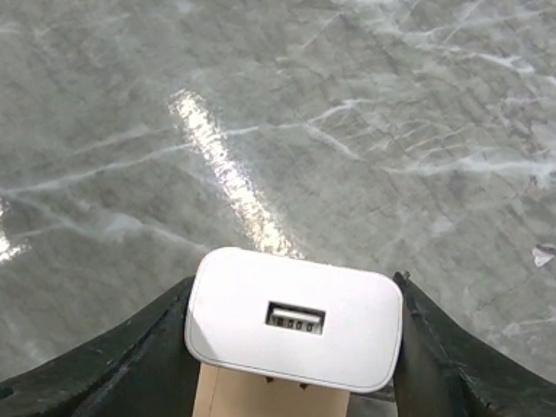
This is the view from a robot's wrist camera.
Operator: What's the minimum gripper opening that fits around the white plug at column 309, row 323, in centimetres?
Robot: 2.5 centimetres
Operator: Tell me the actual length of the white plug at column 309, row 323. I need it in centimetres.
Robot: Probably 4.6 centimetres.
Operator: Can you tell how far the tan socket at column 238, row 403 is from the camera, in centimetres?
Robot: Close to 17.8 centimetres.
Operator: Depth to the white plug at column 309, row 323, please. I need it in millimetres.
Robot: About 124 millimetres.
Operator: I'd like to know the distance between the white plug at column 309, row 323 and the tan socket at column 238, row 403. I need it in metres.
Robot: approx 0.068 metres
